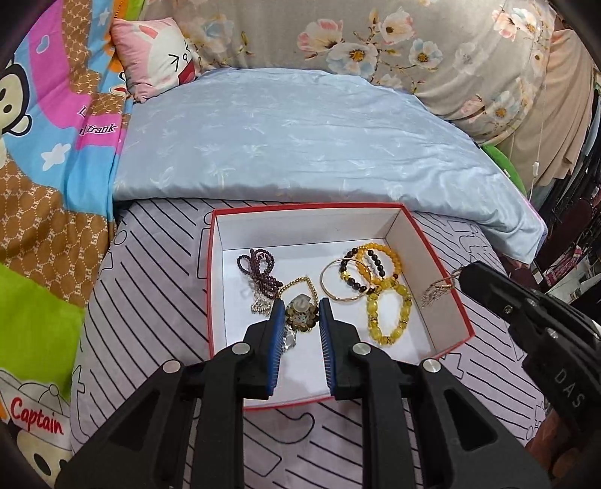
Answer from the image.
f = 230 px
Input: What's the camera depth reading for the pale blue quilted blanket @ (301, 143) (centimetres)? Reply in plain English.
Output: Close to 39 centimetres.
Input: Depth comparison between point (358, 107) and point (481, 215): which is farther? Reply in plain English.
Output: Point (358, 107).
Input: What's the depth of point (465, 148) in this frame (centimetres)? Reply in plain English.
Output: 68 centimetres.
Input: how far between point (481, 215) and the pale blue quilted blanket @ (301, 143)
Use centimetres. Reply in plain English.
Output: Somewhere around 41 centimetres.
Input: what's the real distance point (186, 97) to point (358, 107)
Use centimetres. Reply in plain English.
Output: Estimated: 53 centimetres.
Input: Which sits in front relative to the camera, point (186, 97) or point (332, 417)? Reply in plain English.
Output: The closer one is point (332, 417).
Input: Which is nearer to the camera, would you say: point (296, 135) or point (449, 106)? Reply in plain English.
Output: It's point (296, 135).
